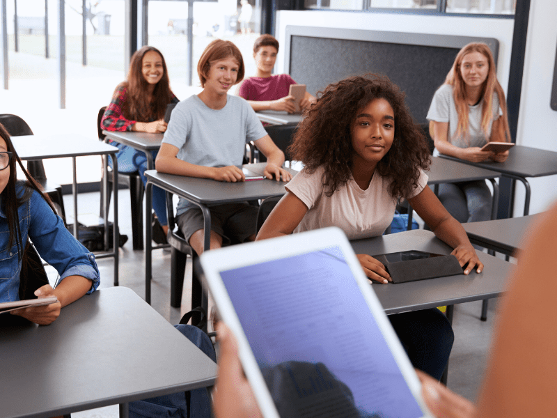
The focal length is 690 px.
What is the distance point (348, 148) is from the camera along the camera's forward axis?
7.24ft

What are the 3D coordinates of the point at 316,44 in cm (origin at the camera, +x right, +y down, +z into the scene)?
(32, -139, 586)

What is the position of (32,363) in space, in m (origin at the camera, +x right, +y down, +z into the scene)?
(-0.49, 0.30, 1.33)

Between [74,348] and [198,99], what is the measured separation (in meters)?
1.99

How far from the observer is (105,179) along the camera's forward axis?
3661 millimetres

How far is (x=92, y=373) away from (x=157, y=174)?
5.69 feet

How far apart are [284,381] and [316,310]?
0.26 ft

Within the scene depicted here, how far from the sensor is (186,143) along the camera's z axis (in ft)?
10.5

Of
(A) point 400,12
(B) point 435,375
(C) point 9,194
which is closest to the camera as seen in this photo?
(C) point 9,194

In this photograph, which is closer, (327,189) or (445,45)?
(327,189)

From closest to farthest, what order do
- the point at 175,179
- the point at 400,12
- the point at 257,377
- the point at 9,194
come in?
1. the point at 257,377
2. the point at 9,194
3. the point at 175,179
4. the point at 400,12

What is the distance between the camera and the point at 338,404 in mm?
692

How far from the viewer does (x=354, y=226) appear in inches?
88.9

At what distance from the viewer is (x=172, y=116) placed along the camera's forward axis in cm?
313

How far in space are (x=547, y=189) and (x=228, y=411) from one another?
13.8 feet

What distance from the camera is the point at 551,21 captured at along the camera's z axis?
428 cm

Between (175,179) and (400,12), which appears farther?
(400,12)

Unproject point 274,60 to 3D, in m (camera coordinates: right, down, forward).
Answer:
(-0.03, -1.07, 4.99)

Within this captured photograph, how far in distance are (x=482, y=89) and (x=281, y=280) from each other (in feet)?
11.2

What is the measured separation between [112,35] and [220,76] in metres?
2.27

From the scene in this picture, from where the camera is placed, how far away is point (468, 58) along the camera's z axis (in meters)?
3.76

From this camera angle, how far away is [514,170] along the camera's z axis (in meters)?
3.44

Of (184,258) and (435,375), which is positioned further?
(184,258)
